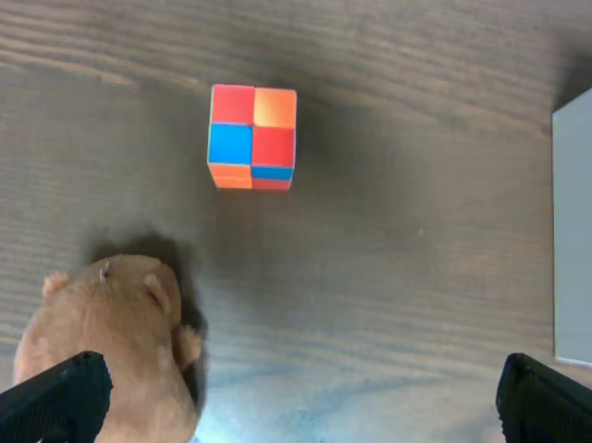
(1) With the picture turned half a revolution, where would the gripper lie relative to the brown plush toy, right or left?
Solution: Left
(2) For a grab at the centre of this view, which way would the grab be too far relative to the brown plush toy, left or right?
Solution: Right
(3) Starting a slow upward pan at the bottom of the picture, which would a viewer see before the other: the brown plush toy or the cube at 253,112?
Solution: The brown plush toy
